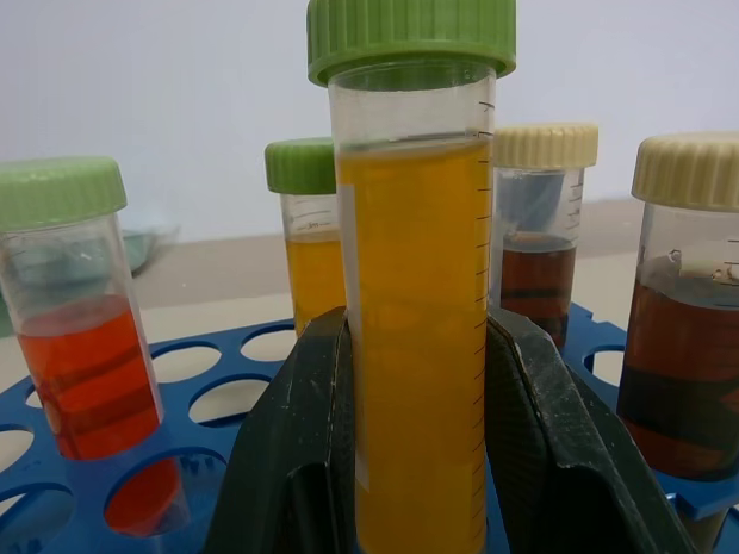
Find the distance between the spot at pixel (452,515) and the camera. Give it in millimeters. 89mm, roughly.
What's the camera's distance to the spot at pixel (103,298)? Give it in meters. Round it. Close to 0.12m.
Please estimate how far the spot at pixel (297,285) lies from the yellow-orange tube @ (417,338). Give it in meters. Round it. That's roughly 0.07m.
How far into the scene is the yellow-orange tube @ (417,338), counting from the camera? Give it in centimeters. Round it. 8cm or so.
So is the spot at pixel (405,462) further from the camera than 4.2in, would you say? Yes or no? no
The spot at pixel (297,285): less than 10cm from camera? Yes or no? no
